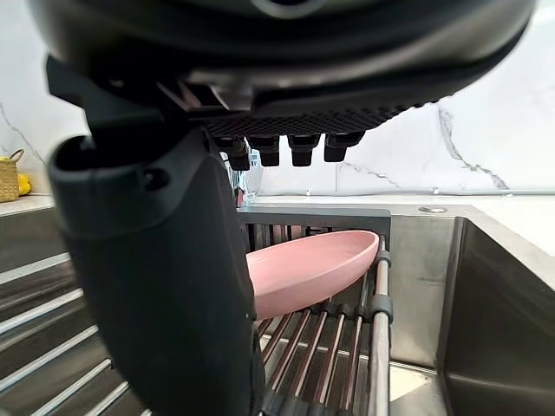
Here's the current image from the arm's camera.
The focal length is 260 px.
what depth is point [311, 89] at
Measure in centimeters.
Point [311, 89] appears at a camera distance of 5.3 centimeters.
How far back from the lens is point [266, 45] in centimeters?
The distance between the camera and point [266, 45] comes out to 4.3 centimeters.
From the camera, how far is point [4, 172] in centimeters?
The camera depth at point [4, 172] is 74.5 centimeters.
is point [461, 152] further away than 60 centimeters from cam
no
